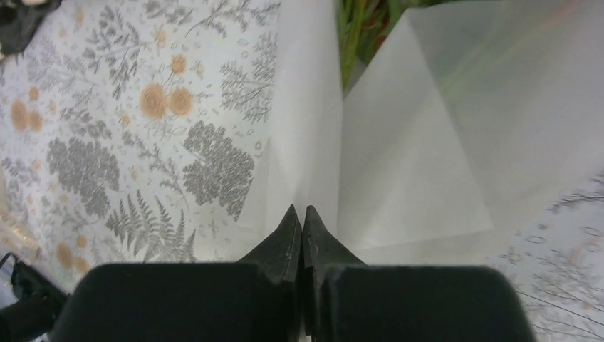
Q1. is pixel (538,308) more distant from the lens than pixel (152,162)
Format: JSON
A1. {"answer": false}

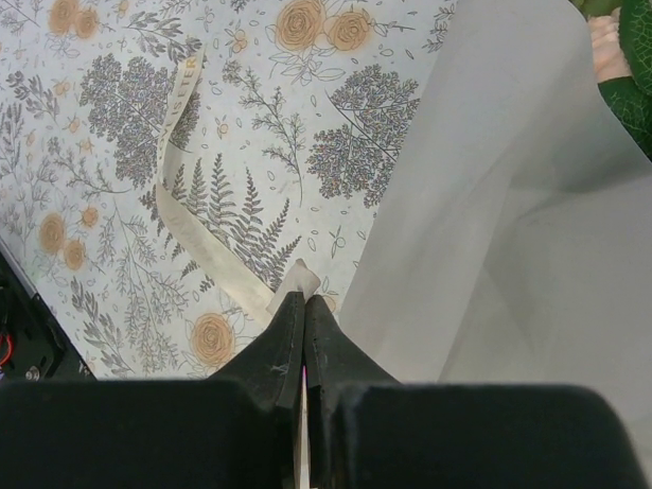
Q2. is pixel (327,385) more distant from the lens than pixel (282,453)
Format: JSON
A2. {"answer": true}

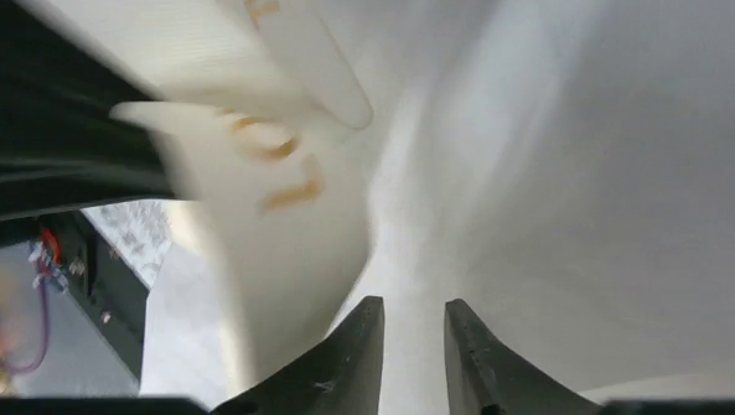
Q3. is pixel (45,269) more distant from the lens than pixel (616,13)
Format: JSON
A3. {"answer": true}

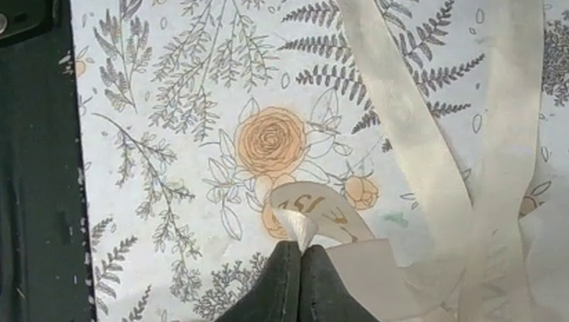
Q4. is pixel (279,299) more distant from the lens than pixel (89,254)
Format: JSON
A4. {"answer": false}

